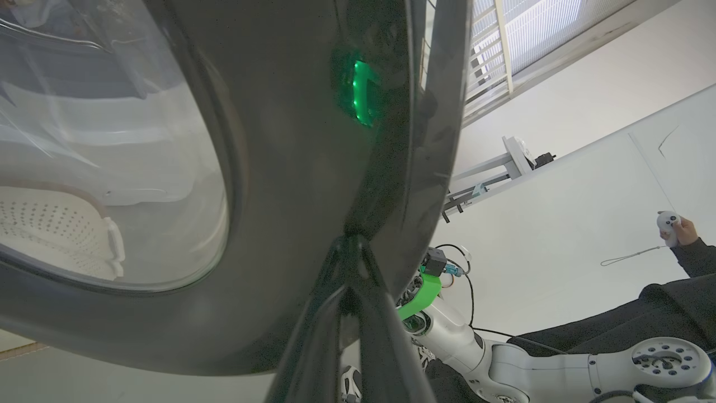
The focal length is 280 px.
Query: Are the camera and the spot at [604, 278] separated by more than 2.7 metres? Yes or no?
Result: no
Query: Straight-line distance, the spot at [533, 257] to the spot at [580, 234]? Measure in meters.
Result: 0.23 metres
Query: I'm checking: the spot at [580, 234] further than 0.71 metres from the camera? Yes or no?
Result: yes
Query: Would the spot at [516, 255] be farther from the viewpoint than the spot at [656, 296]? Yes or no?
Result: yes
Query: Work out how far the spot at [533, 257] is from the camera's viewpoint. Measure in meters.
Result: 1.31 metres
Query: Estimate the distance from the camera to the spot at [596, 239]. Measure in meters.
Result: 1.21 metres
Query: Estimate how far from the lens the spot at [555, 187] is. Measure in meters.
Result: 1.27 metres
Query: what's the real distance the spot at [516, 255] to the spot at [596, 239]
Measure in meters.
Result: 0.35 metres
